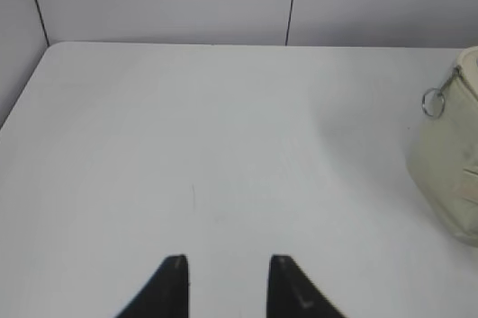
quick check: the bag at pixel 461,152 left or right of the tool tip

right

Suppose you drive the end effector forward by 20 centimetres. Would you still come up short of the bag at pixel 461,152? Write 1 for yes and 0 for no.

1

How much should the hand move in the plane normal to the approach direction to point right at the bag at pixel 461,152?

20.7 centimetres right, 5.3 centimetres down

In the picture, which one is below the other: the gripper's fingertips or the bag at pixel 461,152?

the gripper's fingertips

